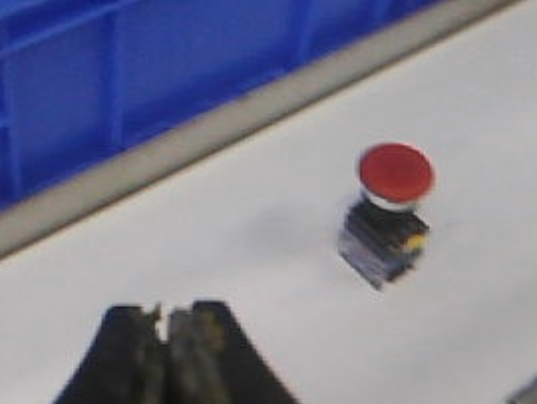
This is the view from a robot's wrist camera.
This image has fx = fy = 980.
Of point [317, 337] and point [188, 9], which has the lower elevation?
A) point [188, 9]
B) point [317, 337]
B
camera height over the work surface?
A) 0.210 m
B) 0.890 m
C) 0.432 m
C
